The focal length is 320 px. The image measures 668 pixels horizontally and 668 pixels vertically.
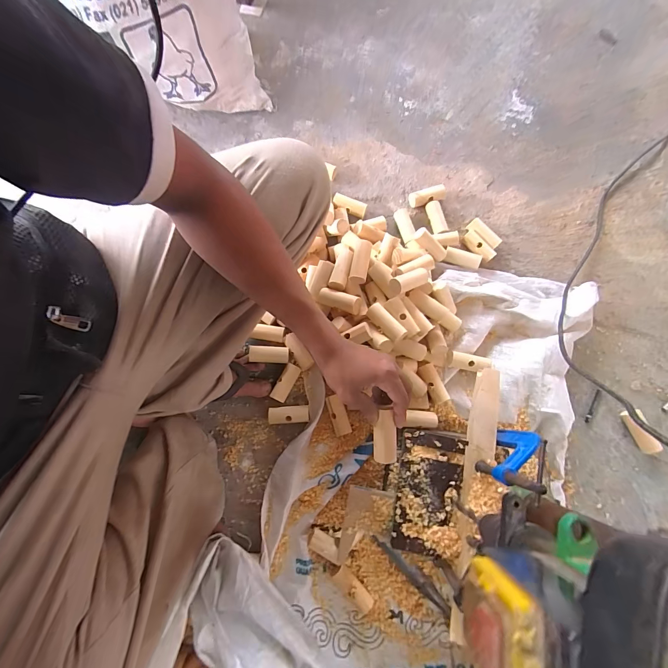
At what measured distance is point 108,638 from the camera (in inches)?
12.14

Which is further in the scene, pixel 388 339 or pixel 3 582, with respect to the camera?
pixel 388 339

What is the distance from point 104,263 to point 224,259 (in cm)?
15.7

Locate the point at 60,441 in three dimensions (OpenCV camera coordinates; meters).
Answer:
(-0.257, 0.101, 0.299)

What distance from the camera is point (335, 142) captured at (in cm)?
74.7

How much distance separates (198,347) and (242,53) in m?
0.639

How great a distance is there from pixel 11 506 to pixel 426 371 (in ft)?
1.845

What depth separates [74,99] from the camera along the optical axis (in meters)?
0.179

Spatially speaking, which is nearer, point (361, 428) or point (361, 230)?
point (361, 428)

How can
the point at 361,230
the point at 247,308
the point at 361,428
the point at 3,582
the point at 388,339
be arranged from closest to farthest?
the point at 3,582, the point at 247,308, the point at 388,339, the point at 361,428, the point at 361,230

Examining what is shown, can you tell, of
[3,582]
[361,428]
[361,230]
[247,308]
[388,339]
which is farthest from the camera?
[361,230]

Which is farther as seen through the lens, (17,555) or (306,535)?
(306,535)

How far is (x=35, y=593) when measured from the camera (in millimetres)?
257

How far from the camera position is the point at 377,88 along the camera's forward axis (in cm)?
79.3

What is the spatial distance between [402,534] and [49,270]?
1.653 ft

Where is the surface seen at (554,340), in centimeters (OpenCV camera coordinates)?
(41.2, 1.2, 59.5)

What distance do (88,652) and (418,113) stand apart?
106.1 cm

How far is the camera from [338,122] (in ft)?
2.514

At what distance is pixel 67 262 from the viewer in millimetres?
300

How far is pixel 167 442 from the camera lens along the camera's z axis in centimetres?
50.7

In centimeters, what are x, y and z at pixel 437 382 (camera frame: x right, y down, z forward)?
(19.1, 8.9, 58.6)

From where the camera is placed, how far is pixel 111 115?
0.672ft

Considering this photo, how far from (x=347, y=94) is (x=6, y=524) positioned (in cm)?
97.6
